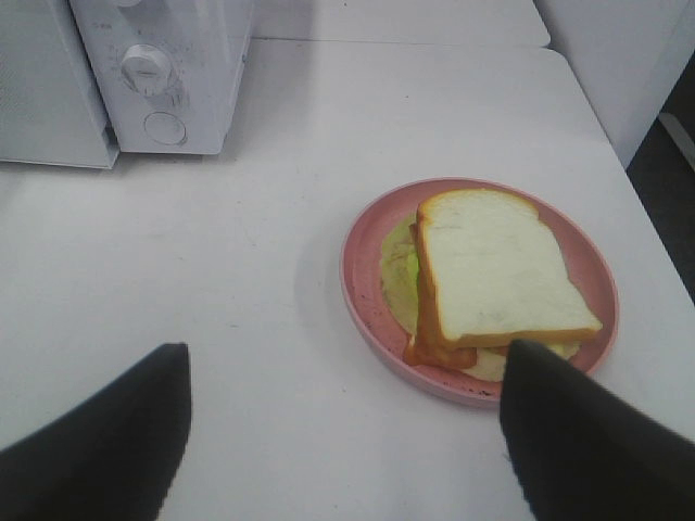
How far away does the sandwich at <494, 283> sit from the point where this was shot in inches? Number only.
14.9

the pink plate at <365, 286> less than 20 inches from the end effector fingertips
Yes.

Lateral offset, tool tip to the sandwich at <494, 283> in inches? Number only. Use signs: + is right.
+4.2

